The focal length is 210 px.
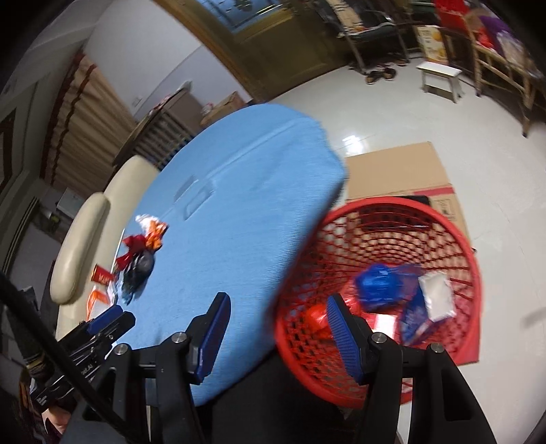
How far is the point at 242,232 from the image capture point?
26.8cm

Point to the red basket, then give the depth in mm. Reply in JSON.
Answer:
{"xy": [444, 219], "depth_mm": 174}

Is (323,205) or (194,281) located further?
(194,281)

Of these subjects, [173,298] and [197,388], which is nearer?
[197,388]

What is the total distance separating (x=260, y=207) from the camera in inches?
10.79

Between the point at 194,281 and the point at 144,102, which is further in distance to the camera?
the point at 144,102

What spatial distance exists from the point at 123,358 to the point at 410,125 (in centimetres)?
141.4

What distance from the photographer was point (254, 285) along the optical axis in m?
0.211

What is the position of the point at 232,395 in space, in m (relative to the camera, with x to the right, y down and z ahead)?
(-0.051, 0.208, 0.187)

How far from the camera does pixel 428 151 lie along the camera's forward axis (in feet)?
1.167

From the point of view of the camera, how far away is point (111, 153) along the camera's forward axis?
2.476 m

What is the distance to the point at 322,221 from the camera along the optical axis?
257 millimetres

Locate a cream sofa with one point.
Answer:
[79, 246]

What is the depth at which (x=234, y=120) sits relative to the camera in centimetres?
57.5

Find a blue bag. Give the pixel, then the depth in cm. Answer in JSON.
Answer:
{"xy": [376, 284], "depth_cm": 23.1}

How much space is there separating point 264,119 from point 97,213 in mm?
802

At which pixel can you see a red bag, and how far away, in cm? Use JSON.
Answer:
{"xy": [316, 316], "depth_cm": 22.7}

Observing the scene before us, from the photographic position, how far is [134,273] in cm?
35.0

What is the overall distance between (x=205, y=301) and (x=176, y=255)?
0.141 m

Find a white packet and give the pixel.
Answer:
(437, 297)

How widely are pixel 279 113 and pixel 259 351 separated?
17.19 inches

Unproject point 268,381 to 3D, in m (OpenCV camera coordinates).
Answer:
(-0.006, 0.186, 0.194)
